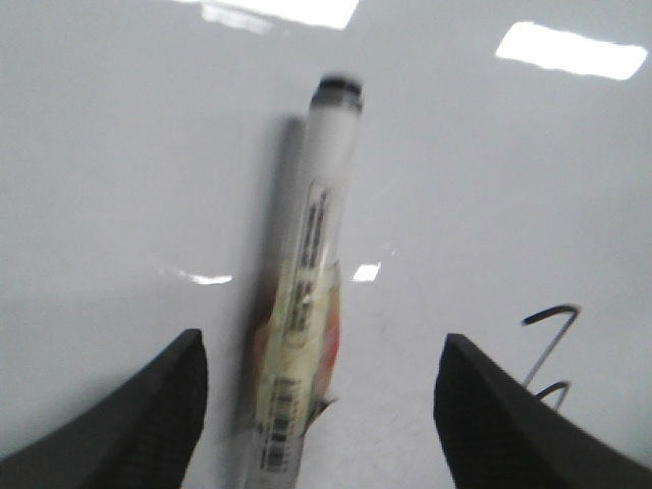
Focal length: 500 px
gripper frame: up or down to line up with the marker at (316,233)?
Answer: up
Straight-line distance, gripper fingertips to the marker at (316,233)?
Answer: around 3.6 cm
